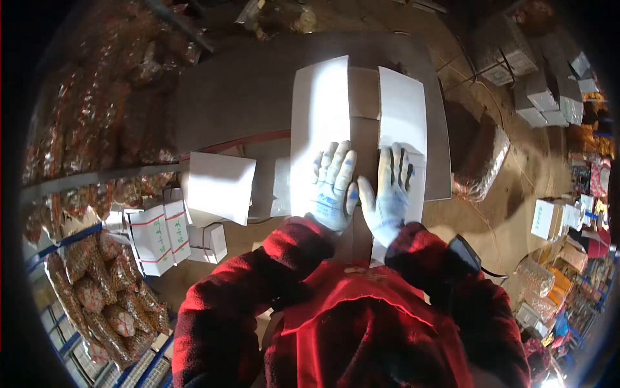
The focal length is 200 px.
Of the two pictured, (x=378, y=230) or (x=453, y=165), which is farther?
(x=453, y=165)

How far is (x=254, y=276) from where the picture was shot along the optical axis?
10.87 inches

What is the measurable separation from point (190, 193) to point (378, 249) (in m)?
0.586

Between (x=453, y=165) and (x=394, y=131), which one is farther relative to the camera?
(x=453, y=165)

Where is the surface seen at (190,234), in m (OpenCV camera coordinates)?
(-0.933, 0.205, 1.189)

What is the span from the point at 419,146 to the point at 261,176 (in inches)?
16.39

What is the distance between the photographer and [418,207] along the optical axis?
14.55 inches

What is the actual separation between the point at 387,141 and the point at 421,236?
0.170 m

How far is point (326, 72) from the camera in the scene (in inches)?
11.13

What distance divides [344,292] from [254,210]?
0.440 metres

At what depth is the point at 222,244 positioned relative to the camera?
4.459 feet

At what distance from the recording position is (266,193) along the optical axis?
556 millimetres

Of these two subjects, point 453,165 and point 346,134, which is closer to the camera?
point 346,134

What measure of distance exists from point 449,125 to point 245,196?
1471 mm

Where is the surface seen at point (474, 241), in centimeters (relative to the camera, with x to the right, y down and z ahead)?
(138.0, 31.8, 136.9)

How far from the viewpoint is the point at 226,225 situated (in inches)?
53.84

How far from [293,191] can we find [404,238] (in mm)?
219

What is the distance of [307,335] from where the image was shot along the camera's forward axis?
0.169 metres

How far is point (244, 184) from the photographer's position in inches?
20.49

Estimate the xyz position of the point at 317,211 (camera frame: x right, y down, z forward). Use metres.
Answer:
(-0.006, 0.009, 0.323)

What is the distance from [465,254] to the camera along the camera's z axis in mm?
234
